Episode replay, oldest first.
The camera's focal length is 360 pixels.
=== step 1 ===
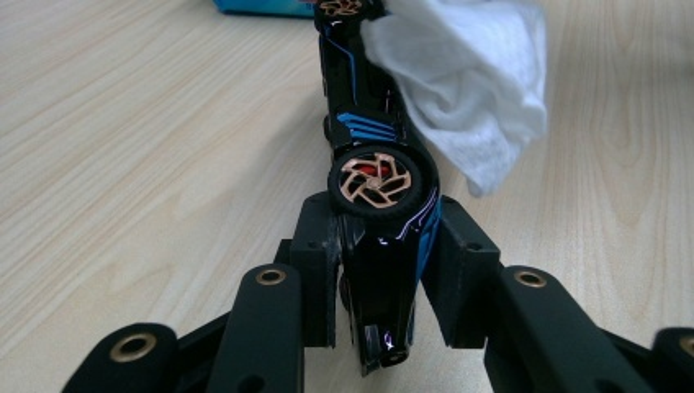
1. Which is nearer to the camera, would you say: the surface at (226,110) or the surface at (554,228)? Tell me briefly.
The surface at (554,228) is nearer.
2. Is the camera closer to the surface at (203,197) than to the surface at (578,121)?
yes
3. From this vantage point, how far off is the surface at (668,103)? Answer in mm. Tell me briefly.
The camera is 202 mm from the surface at (668,103).
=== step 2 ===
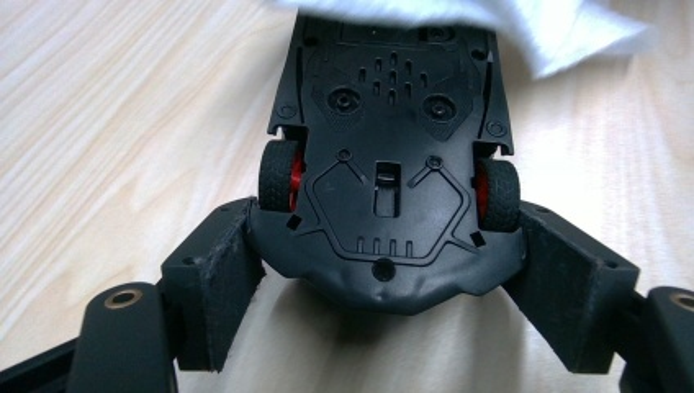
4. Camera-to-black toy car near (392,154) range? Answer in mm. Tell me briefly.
Estimated at 84 mm.
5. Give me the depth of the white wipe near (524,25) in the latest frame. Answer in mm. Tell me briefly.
I'd estimate 95 mm.
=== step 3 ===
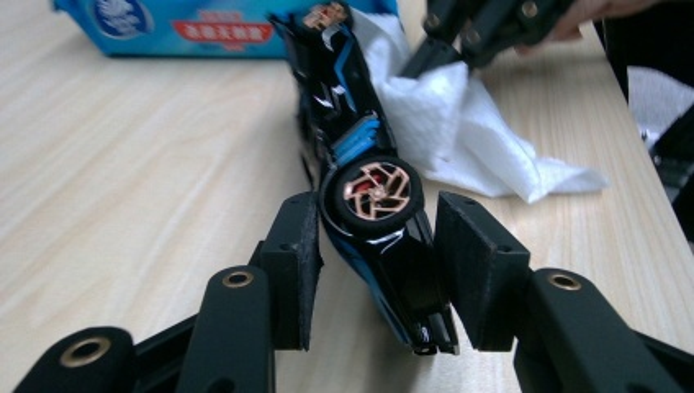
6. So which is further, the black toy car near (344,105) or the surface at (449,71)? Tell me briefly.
The surface at (449,71) is farther.
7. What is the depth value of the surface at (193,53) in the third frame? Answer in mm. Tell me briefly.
238 mm or so.
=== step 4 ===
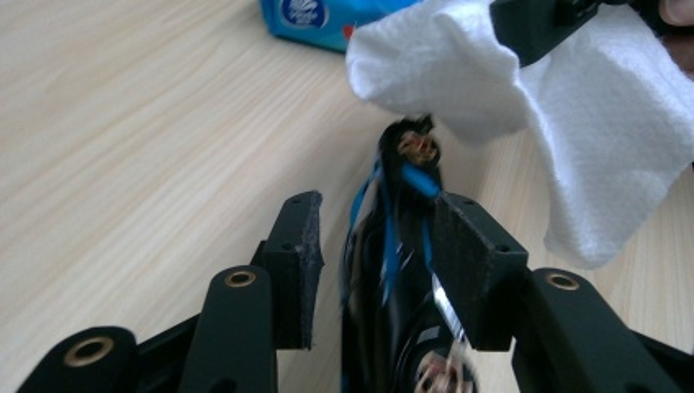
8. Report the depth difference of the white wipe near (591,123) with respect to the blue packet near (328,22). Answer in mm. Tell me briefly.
-131 mm.
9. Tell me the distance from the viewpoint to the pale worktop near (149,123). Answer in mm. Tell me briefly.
The camera is 216 mm from the pale worktop near (149,123).
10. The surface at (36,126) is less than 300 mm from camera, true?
yes
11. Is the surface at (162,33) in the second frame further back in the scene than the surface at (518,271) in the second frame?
yes
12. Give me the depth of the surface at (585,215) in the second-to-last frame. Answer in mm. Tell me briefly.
The depth is 168 mm.
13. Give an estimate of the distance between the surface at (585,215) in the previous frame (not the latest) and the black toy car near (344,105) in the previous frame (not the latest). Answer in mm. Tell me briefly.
About 133 mm.
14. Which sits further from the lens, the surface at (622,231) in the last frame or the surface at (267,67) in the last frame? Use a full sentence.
The farther one is the surface at (267,67) in the last frame.
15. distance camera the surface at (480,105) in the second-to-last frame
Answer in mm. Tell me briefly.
Somewhere near 160 mm.
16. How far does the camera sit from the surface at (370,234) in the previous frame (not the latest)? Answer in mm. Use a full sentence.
The camera is 85 mm from the surface at (370,234) in the previous frame (not the latest).
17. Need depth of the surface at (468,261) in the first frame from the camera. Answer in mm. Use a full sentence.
The surface at (468,261) in the first frame sits about 72 mm away.
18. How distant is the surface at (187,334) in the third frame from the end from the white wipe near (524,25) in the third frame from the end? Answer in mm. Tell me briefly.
I'd say 109 mm.
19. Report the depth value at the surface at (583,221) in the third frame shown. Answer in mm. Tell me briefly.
Roughly 166 mm.
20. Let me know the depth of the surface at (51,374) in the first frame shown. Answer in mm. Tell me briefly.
Around 117 mm.
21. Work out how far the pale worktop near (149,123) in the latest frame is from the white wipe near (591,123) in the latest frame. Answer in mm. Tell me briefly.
~229 mm
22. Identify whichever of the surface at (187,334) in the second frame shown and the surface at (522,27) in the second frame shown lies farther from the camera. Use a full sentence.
The more distant is the surface at (522,27) in the second frame shown.
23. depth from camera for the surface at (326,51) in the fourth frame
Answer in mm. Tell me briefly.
Its depth is about 286 mm.
